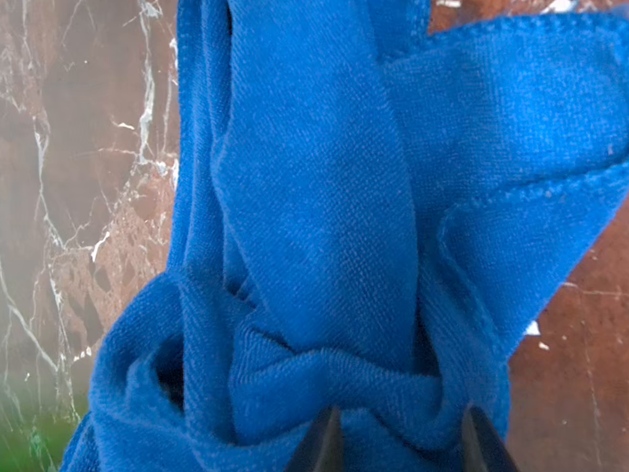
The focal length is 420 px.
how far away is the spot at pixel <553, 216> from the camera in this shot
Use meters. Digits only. 0.093
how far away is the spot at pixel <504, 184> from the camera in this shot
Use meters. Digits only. 0.102
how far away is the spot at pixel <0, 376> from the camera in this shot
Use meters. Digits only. 0.421
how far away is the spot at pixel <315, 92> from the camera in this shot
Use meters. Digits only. 0.112
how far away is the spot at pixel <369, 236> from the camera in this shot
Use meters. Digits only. 0.111
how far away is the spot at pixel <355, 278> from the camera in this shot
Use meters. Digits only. 0.113
